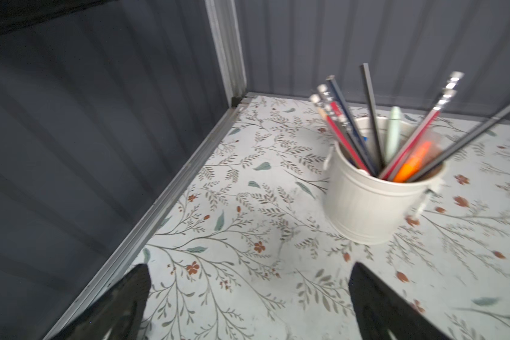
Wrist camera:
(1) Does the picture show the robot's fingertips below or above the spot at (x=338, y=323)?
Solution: above
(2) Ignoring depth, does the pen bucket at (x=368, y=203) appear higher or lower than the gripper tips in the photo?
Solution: higher
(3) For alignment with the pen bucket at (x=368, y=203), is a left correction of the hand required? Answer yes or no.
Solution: no
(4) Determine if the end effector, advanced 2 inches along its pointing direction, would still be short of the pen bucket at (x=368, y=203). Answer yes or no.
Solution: yes
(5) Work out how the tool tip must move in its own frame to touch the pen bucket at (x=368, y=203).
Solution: 4.7 inches to the right, then 1.6 inches down, then 3.9 inches forward
